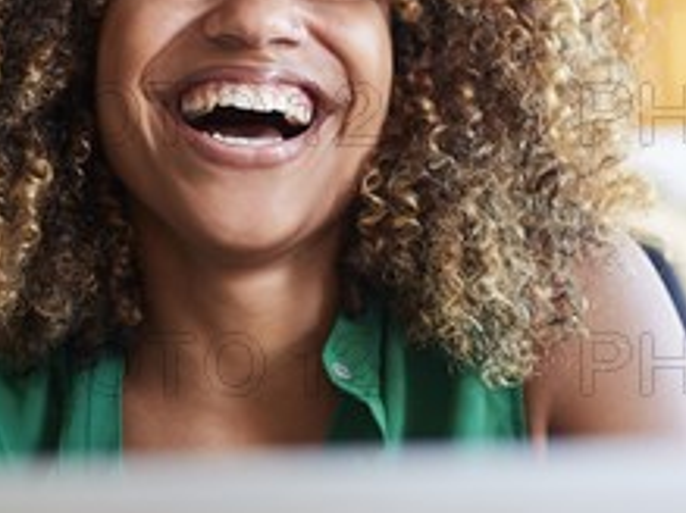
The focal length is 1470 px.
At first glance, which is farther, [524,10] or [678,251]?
[678,251]

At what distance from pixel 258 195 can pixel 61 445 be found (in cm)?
22

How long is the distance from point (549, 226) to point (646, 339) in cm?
14

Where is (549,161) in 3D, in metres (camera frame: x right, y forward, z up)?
(0.16, 1.14, 0.07)

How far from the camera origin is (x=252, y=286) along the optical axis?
42.0 inches

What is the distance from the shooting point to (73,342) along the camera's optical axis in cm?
107

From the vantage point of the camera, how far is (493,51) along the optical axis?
1.12 m

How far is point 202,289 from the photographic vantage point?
1074mm

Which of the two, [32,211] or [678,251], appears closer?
[32,211]

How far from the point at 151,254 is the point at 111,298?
0.04m

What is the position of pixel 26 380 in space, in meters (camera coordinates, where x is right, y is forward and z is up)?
(-0.23, 1.05, -0.09)

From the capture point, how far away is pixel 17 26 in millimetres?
1091

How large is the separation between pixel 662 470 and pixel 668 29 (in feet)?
8.14

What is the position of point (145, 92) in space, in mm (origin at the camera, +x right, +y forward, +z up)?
(-143, 1049, 119)

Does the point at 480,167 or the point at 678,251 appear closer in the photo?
the point at 480,167

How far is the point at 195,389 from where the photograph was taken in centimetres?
106

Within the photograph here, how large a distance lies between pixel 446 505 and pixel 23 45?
740 millimetres

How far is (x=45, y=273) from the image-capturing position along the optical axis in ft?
3.53

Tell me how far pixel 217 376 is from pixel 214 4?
27 cm

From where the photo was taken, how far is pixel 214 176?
1.03m

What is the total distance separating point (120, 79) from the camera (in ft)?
3.48
